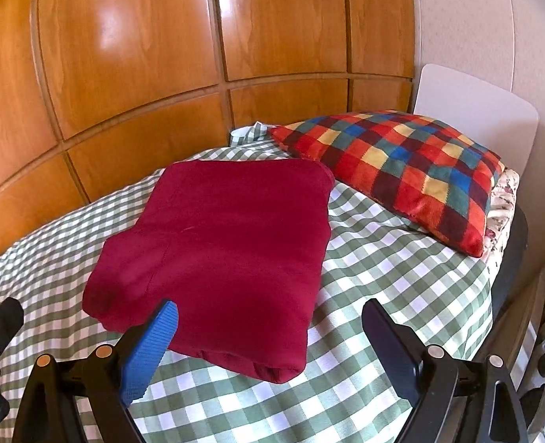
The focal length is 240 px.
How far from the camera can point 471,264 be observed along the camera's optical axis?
0.707ft

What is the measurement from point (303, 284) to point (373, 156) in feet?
0.840

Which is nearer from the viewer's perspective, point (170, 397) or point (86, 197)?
point (170, 397)

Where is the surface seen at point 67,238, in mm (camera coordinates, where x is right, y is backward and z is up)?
(-370, -321, -25)

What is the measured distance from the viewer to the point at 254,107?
55.7 cm

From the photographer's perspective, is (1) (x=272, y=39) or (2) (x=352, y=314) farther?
(1) (x=272, y=39)

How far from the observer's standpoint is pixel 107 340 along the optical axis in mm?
185

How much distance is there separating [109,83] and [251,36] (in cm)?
32.7

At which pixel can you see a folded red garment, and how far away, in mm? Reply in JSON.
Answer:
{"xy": [223, 257], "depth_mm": 187}

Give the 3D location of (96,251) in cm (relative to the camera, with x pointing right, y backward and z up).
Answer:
(-26.0, -28.9, -4.0)

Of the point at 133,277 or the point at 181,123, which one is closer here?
the point at 133,277

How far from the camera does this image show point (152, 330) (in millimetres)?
79

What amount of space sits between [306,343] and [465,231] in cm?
23.5

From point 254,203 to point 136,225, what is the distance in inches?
5.20

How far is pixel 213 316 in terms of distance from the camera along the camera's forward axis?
0.152 meters

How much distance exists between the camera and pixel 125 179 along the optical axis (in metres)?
0.487

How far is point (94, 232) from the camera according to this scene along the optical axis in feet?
1.066

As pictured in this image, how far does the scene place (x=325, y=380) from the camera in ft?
0.519
